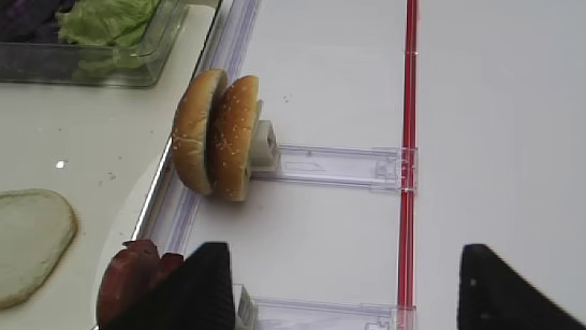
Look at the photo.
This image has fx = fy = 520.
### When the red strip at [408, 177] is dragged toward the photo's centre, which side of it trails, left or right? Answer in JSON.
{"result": "right"}

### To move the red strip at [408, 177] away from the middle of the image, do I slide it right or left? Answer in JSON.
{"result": "right"}

